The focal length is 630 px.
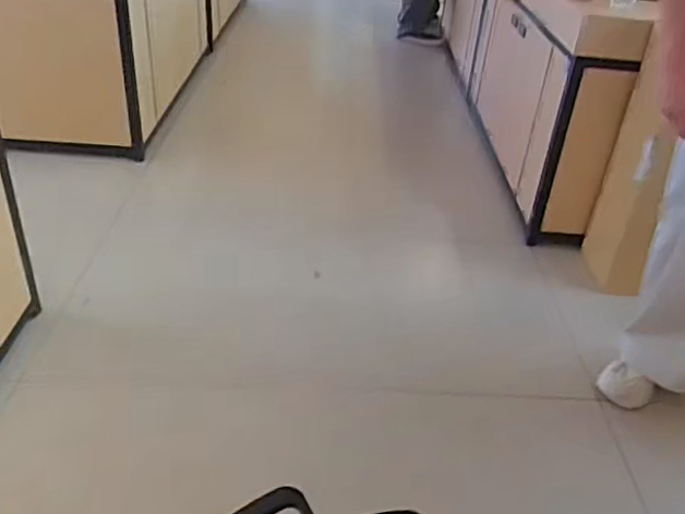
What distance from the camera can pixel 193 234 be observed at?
1.85 m

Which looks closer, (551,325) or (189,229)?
(551,325)

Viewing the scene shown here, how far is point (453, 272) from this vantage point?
1.76 meters

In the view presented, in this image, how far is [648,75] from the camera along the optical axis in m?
1.38

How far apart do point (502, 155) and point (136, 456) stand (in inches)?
55.54

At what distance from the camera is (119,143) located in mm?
1857

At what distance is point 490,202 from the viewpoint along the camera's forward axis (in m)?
1.93

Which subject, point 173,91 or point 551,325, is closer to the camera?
point 551,325

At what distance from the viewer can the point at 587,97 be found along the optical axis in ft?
4.88

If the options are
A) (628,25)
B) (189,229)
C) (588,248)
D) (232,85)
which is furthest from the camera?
(232,85)

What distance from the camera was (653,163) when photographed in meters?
1.39

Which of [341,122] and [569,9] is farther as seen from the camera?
[341,122]

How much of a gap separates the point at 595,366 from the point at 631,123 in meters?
0.59

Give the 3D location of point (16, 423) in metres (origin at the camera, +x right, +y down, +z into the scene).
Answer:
(-0.557, 0.285, 1.141)

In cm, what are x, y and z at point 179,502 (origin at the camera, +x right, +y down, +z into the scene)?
(-25.4, 38.5, 103.3)

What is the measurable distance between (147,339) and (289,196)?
29.79 inches

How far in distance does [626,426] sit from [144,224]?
52.15 inches

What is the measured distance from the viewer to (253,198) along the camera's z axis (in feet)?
6.38

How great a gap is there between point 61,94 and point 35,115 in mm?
85

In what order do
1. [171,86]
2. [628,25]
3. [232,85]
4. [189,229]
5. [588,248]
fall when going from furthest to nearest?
[232,85] → [171,86] → [189,229] → [588,248] → [628,25]

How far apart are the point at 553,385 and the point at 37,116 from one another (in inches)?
55.71

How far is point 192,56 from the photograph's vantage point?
99.12 inches

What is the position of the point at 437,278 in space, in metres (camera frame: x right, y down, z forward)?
(0.269, 0.061, 1.757)
